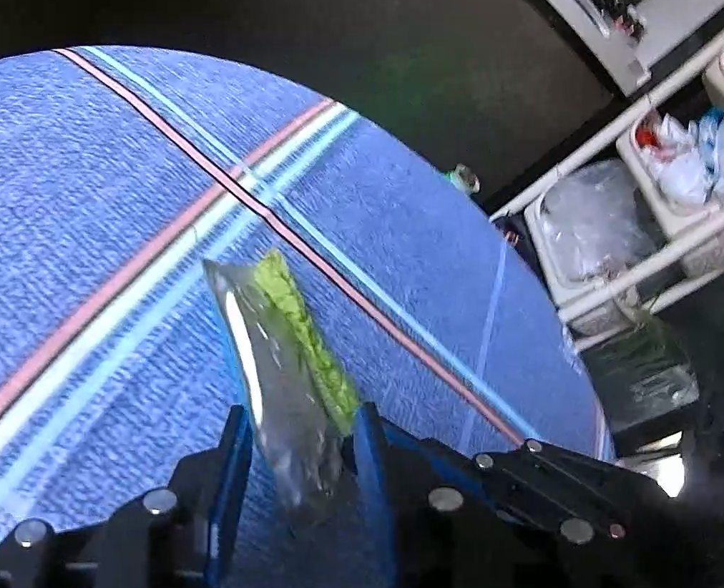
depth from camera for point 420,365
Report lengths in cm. 21.6
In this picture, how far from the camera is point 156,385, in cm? 13.1
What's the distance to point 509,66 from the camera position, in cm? 88.9
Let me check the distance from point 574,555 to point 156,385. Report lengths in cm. 12.8
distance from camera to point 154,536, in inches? 2.6
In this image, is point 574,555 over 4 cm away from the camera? Yes.
